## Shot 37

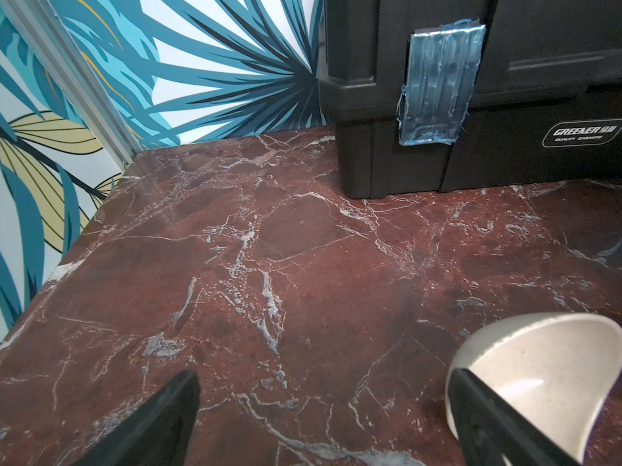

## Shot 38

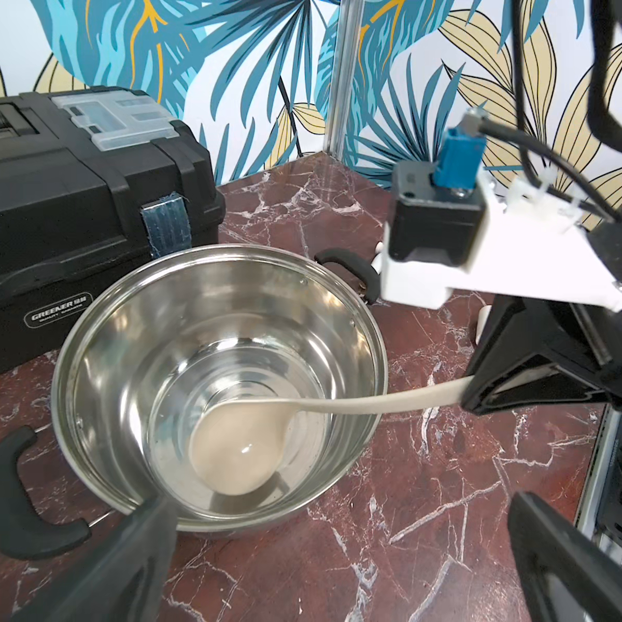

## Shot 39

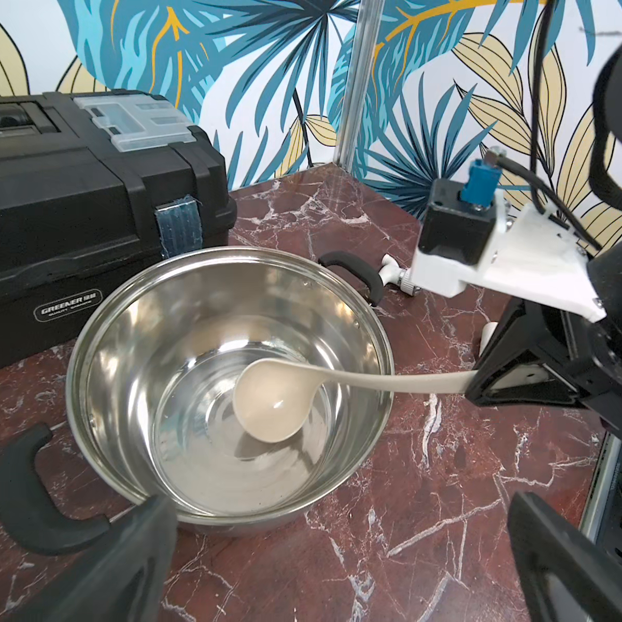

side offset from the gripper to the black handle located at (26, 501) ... Left by 17.6 centimeters
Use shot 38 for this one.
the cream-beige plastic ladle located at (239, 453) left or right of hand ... Left
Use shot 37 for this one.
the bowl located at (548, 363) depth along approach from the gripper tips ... 2.1 centimeters
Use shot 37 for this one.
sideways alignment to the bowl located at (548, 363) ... Right by 10.6 centimeters
